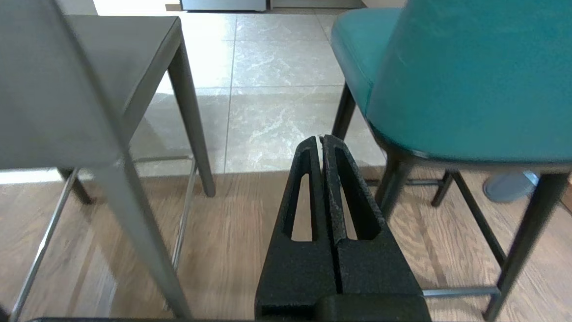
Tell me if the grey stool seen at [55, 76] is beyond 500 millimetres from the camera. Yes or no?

No.

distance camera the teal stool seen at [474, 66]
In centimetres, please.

28.5

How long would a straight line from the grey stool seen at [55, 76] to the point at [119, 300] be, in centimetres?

67.7

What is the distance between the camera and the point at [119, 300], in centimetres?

79.7

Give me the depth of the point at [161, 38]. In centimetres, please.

57.3

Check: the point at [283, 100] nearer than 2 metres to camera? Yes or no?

Yes.

